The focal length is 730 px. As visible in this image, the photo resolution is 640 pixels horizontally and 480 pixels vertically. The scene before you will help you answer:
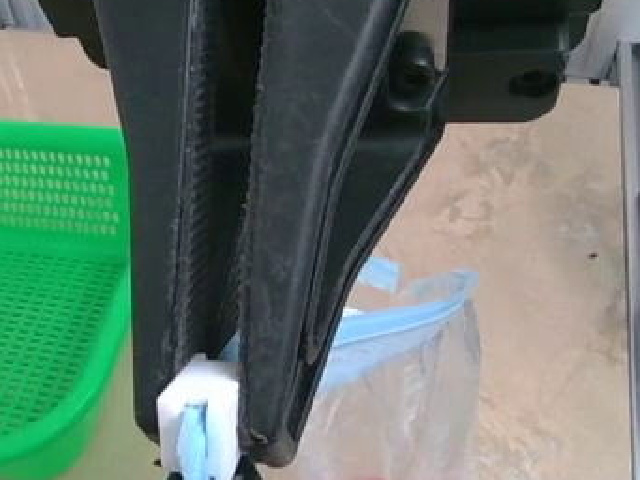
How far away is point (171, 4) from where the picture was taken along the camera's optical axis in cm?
9.0

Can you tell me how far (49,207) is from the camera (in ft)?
1.787

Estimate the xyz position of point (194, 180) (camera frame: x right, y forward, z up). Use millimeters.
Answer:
(-16, 91, 7)

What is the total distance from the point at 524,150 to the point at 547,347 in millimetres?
203

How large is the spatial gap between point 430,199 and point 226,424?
533 mm

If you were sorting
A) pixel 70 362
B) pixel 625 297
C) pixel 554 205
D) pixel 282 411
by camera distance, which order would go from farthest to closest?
pixel 554 205, pixel 625 297, pixel 70 362, pixel 282 411

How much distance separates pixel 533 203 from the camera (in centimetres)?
59.9

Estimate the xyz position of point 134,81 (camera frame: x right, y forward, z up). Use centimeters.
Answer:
(-2.4, 9.1, 2.0)

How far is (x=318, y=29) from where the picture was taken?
0.288ft

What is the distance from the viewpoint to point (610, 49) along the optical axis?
76.3 centimetres

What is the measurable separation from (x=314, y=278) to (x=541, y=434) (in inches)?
15.91

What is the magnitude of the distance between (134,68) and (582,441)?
1.407 feet

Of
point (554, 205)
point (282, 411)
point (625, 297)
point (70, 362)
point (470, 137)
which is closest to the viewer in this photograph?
point (282, 411)

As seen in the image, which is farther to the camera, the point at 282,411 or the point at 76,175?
the point at 76,175

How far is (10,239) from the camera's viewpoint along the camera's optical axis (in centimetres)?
56.0

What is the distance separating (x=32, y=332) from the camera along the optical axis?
19.67 inches

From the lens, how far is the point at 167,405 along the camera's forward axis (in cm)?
8.2

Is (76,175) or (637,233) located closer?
(76,175)

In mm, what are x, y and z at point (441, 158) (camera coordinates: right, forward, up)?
(99, 637, 68)

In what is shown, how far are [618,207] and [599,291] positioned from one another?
0.090 m

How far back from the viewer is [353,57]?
8.8 cm

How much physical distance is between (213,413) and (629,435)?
0.434 meters

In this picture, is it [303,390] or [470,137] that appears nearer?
[303,390]
